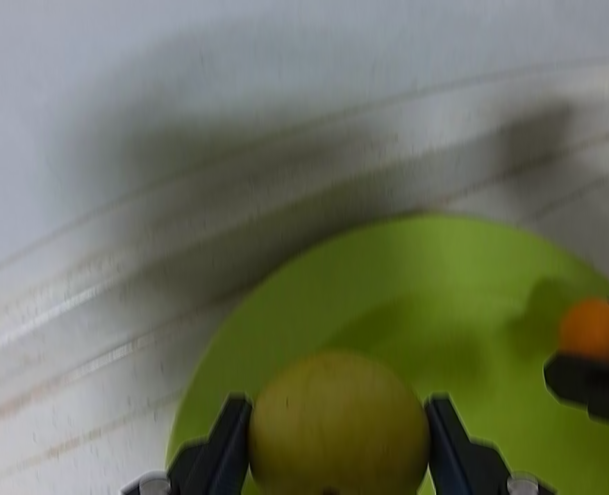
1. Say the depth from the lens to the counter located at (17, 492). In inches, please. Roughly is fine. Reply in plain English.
Depth: 5 inches.
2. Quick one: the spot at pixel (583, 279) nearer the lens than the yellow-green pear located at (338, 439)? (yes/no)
no
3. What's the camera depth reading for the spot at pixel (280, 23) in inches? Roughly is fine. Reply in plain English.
Roughly 4 inches from the viewpoint.
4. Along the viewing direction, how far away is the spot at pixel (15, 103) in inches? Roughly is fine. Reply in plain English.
I'd estimate 3 inches.
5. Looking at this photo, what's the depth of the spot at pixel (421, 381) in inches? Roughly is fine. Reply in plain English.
Around 6 inches.
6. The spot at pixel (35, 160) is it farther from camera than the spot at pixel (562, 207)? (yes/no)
no
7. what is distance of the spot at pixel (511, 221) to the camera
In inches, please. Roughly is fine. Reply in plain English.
About 8 inches from the camera.
